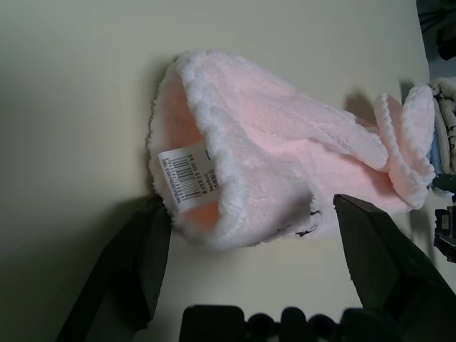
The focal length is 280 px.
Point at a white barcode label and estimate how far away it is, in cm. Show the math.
Pixel: (187, 175)
Edges: (181, 148), (201, 205)
Size in the image = sqrt((201 - 181)^2 + (205 - 148)^2) = 60 px
Real size ≈ 2.5 cm
Depth = focal length * real size / size in the image = 280 * 2.5 / 60 = 11.7 cm
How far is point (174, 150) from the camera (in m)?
0.116
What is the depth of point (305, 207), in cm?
12.5
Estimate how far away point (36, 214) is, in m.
0.099
